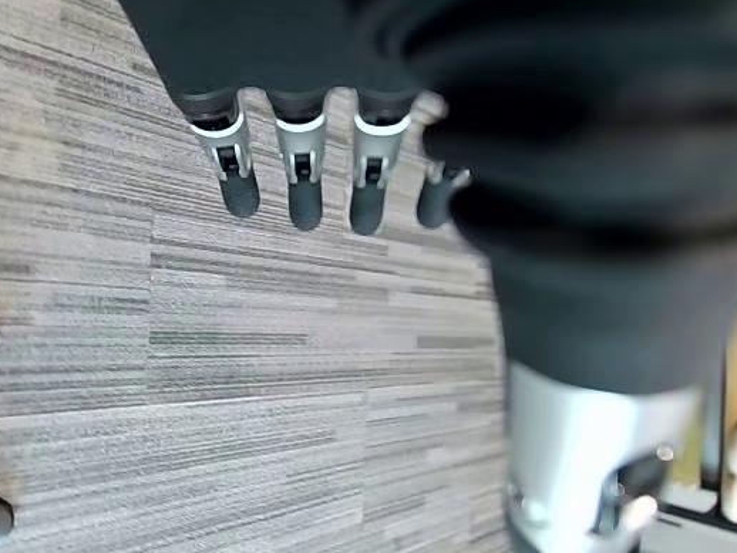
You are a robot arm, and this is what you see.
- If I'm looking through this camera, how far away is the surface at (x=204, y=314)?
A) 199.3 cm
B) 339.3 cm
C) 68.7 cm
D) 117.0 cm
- C)
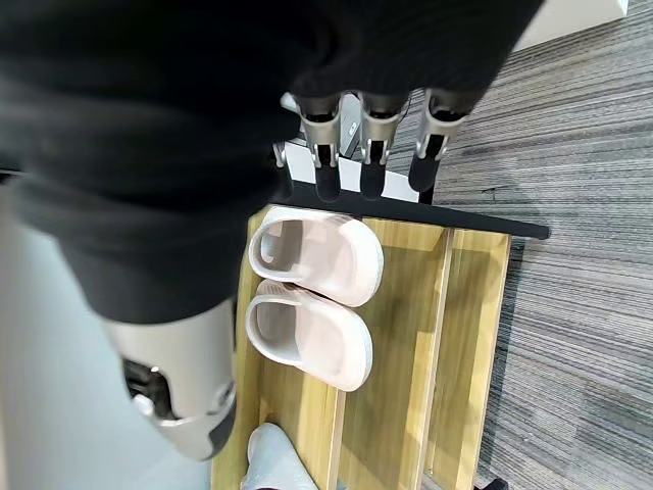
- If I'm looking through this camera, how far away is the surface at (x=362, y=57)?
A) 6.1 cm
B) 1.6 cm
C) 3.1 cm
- A)
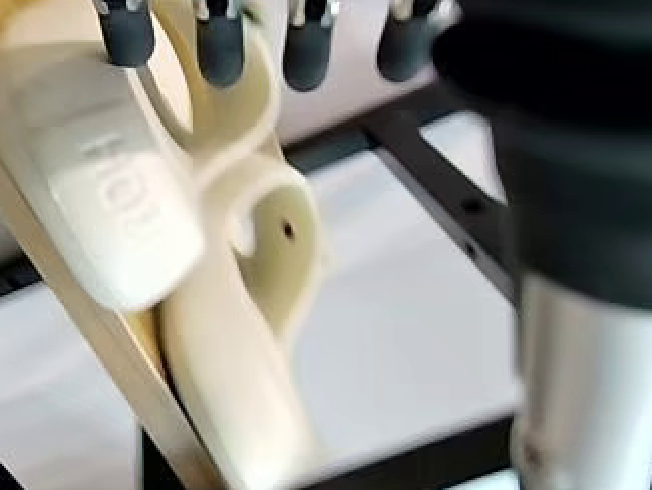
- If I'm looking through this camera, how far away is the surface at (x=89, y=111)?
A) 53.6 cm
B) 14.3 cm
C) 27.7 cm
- B)
